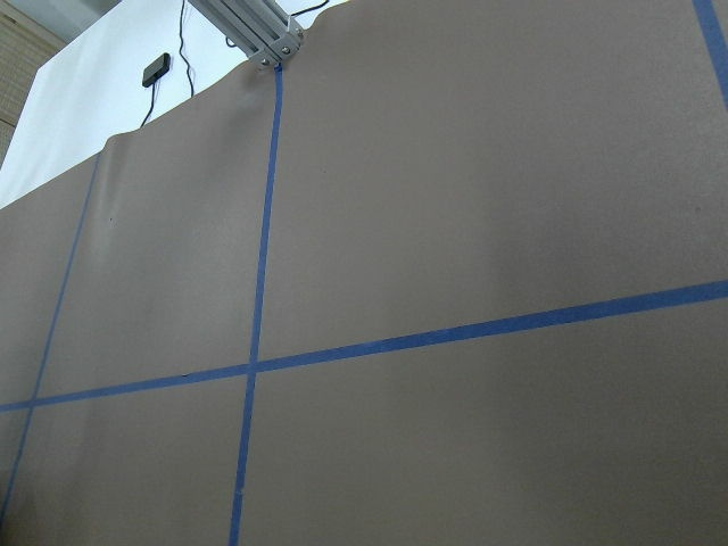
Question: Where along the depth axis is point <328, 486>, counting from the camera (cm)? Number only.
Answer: 38.9

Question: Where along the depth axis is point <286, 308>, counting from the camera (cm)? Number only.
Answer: 47.9

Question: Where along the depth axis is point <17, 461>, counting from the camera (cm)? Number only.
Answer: 65.4

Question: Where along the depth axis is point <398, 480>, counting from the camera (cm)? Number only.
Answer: 36.0

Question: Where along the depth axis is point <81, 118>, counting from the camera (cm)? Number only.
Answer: 124.4

